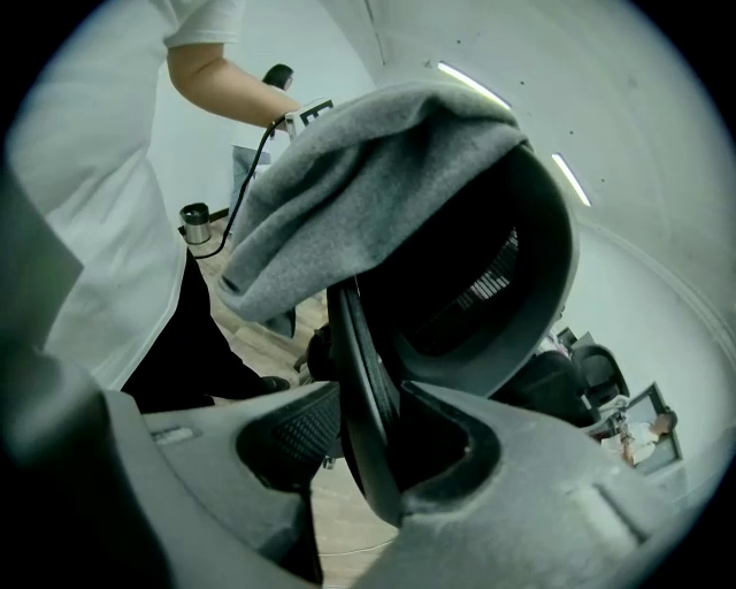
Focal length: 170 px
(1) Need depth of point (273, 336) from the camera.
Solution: 44.6 in, roughly.
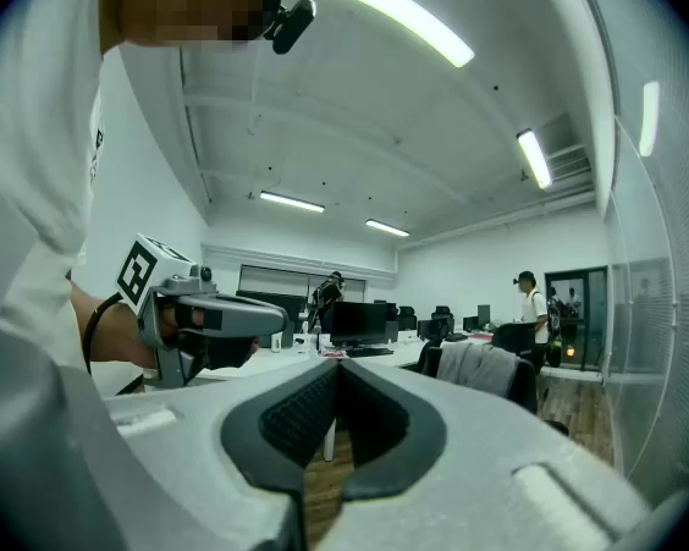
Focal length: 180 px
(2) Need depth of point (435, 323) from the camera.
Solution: 50.1 in, roughly.
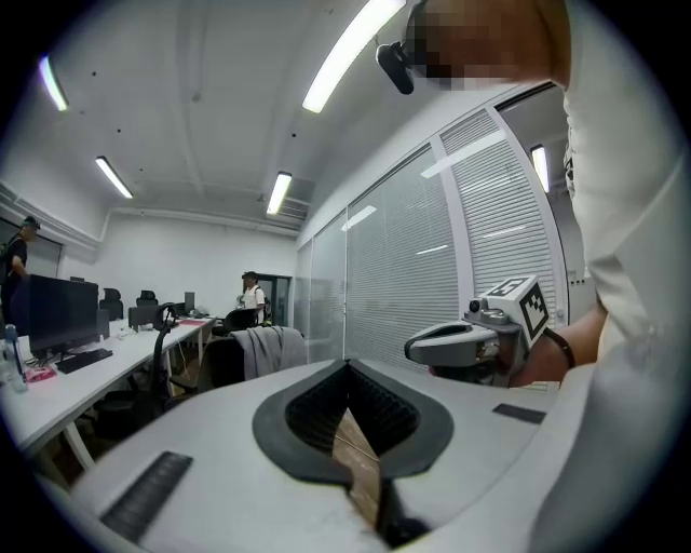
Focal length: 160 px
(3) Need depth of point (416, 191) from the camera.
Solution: 46.7 in, roughly.
